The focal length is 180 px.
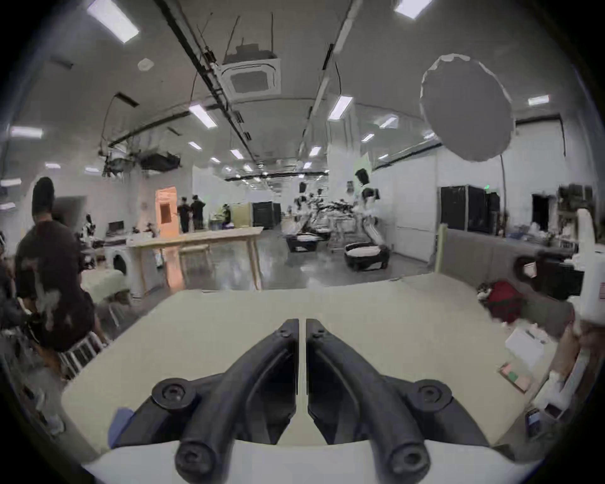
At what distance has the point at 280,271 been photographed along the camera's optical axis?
9.336ft

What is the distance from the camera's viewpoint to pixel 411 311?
0.74 metres

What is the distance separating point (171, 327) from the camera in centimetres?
65.6

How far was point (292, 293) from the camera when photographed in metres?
1.06

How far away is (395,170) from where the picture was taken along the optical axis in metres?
2.98

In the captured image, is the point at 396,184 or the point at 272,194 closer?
the point at 396,184

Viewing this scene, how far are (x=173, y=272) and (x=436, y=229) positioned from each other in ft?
15.22

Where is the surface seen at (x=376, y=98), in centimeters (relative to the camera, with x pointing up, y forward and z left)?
(517.8, 471.3, -264.8)

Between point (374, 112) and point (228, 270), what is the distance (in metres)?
7.67

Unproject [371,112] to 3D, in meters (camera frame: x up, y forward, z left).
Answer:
(5.288, 5.645, -2.775)

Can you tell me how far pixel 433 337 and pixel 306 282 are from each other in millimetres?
1879

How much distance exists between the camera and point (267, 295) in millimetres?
1057

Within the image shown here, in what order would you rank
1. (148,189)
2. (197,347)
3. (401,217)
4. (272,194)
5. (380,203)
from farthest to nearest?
(272,194), (148,189), (380,203), (401,217), (197,347)

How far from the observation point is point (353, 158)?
554.7 centimetres

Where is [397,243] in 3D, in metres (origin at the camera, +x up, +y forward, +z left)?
(-0.008, 3.180, -1.845)

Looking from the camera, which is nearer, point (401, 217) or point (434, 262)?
point (434, 262)

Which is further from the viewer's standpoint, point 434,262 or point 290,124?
point 290,124

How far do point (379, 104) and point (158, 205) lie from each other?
966.3 cm

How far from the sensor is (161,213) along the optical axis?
5.84 meters

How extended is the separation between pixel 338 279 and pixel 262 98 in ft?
20.83

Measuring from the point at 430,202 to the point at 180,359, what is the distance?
3.28 metres

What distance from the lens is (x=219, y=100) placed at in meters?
2.84

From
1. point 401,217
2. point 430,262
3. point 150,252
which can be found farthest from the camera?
point 401,217
